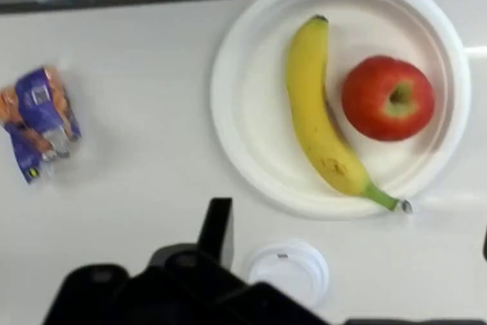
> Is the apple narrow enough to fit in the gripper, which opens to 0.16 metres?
Yes
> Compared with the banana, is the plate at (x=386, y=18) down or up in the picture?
Up
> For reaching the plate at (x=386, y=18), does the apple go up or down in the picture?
Up
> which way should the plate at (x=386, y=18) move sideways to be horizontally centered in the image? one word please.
Left
